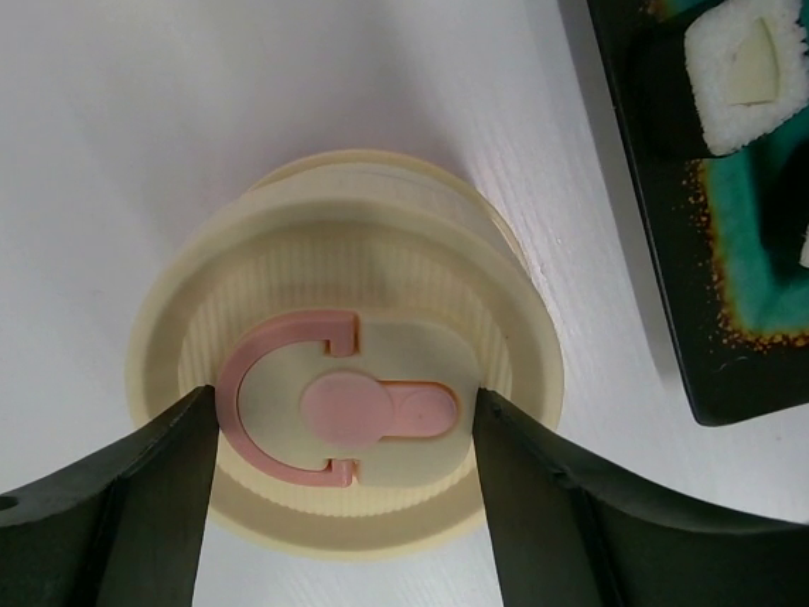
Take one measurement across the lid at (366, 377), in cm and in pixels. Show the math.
Actual span ≈ 11.3 cm
Edge pixels: (224, 208), (479, 513)
Span in the image = √((479 − 224)² + (513 − 208)²) = 398 px
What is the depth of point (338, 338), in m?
0.14
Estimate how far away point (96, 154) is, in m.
0.21
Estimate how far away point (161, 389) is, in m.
0.15
